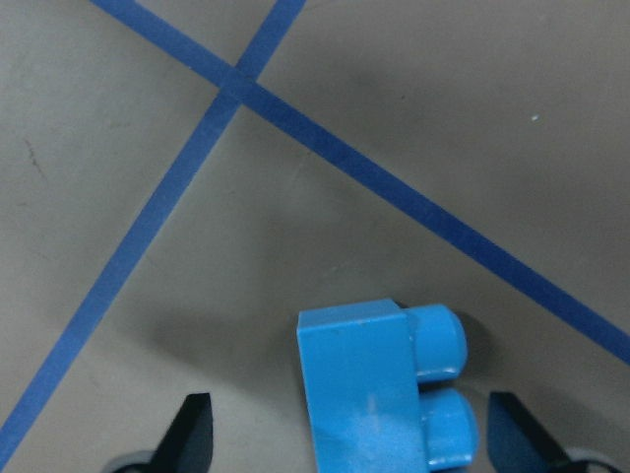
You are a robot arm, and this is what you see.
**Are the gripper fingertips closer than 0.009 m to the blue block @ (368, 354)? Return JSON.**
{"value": false}

